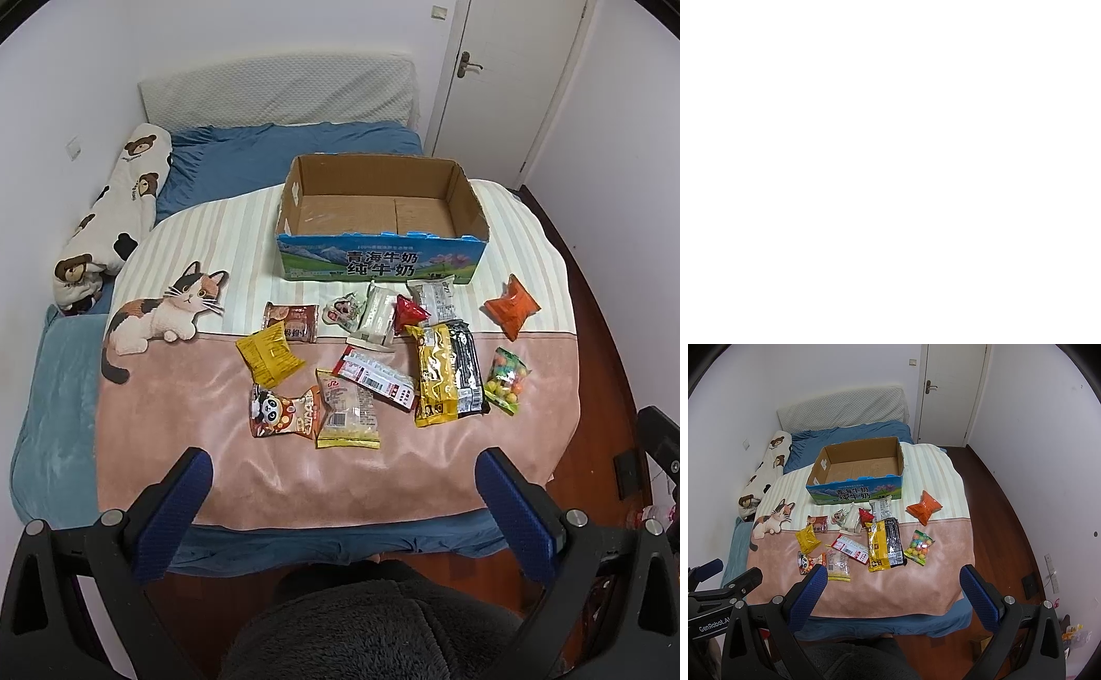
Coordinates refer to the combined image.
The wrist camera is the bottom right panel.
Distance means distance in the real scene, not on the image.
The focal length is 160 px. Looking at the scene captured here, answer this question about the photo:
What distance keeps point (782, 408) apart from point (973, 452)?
2.711 metres

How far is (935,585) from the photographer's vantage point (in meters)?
0.483

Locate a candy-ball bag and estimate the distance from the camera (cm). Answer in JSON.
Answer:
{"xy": [919, 547], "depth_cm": 51.5}

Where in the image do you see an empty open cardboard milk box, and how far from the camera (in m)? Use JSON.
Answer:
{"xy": [822, 468], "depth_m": 0.630}

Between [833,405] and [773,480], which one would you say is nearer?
[773,480]

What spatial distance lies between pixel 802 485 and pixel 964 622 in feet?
3.611

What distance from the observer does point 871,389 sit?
130.7cm

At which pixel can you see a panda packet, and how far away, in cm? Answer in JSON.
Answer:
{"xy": [808, 562], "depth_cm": 50.5}

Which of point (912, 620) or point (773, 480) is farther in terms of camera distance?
point (773, 480)

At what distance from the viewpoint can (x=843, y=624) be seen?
25.84 inches

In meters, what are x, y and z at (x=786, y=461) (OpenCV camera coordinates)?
(-1.021, -0.555, 1.222)

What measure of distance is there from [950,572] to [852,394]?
1873 millimetres

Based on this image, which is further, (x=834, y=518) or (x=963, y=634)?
(x=963, y=634)

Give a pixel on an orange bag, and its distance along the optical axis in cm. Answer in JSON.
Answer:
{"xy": [924, 506], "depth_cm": 56.2}

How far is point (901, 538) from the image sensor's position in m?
0.532

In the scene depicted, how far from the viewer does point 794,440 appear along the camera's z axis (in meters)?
1.454

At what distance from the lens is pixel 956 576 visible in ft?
1.628

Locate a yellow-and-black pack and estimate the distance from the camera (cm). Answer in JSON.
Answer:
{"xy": [885, 545], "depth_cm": 51.8}

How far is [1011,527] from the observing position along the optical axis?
1.500 m

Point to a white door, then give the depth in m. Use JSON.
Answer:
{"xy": [952, 391], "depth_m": 1.390}

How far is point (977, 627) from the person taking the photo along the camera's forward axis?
992 mm

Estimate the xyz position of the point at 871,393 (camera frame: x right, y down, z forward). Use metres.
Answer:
(-0.235, -1.391, 1.347)

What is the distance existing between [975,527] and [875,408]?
172.0 centimetres
